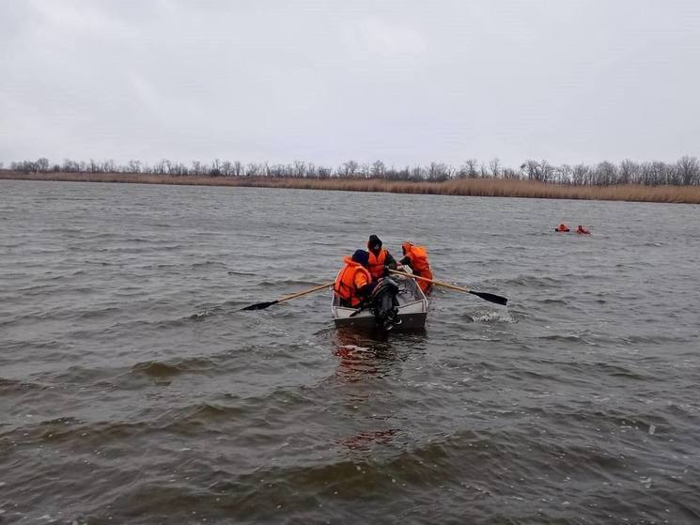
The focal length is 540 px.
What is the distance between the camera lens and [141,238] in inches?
917

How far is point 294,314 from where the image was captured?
11.7 meters

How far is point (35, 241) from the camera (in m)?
20.9

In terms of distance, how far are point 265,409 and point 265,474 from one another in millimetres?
1537

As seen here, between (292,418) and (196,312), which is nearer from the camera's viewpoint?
(292,418)

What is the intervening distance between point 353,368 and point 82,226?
22.5 metres

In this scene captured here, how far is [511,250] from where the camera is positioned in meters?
23.5

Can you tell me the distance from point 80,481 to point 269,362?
3699 mm

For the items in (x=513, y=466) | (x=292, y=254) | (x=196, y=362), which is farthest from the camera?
(x=292, y=254)

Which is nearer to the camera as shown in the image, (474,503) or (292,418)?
(474,503)

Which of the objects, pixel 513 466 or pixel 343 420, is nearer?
pixel 513 466

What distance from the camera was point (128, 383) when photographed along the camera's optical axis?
296 inches

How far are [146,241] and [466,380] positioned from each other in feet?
58.0

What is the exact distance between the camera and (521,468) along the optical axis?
5592mm

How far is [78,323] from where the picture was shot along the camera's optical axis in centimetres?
1036

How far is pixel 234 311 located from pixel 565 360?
673 centimetres

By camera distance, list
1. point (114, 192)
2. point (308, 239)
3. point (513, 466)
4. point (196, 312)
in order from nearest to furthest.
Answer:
1. point (513, 466)
2. point (196, 312)
3. point (308, 239)
4. point (114, 192)

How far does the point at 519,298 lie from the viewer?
540 inches

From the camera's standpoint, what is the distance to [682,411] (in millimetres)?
6895

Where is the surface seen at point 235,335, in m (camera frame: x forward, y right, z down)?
(9.96, -2.12, 1.36)

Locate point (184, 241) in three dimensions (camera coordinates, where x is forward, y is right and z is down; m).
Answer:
(22.94, -7.05, -0.88)

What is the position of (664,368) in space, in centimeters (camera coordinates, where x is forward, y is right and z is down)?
(850, 498, 168)

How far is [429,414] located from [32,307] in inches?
353
